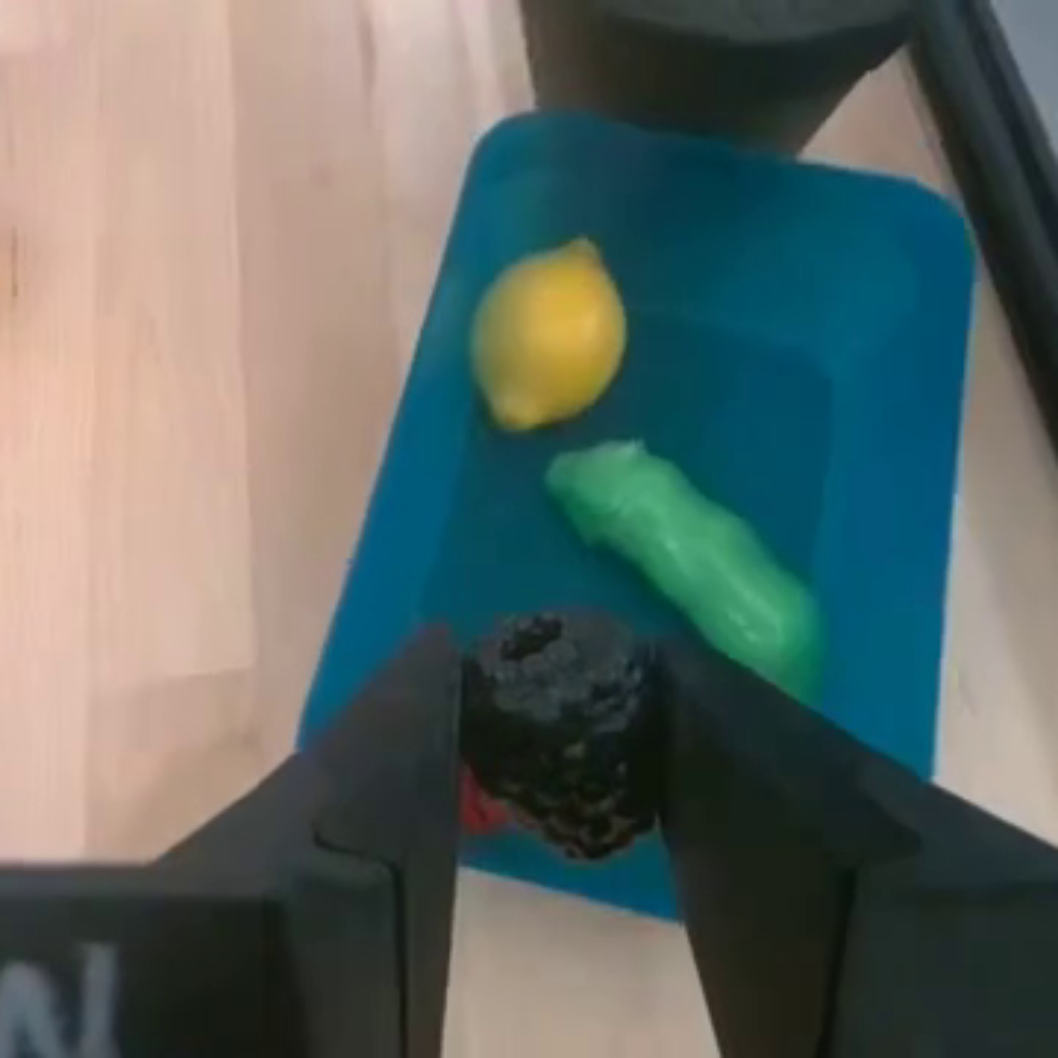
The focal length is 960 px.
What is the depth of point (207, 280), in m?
0.316
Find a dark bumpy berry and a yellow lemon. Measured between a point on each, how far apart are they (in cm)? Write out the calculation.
Dark bumpy berry: pixel (568, 724), depth ≈ 9.4 cm
Yellow lemon: pixel (553, 333), depth ≈ 25.8 cm
Offset across the image ≈ 7.3 cm
Depth offset = 25.8 - 9.4 = 16.4 cm
Straight-line distance = sqrt(offset across the image^2 + depth offset^2) = sqrt(7.3^2 + 16.4^2) = 18.0 cm
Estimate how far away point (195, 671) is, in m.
0.272
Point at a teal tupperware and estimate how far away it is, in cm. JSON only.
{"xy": [844, 351], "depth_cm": 29.0}
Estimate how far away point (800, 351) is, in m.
0.300
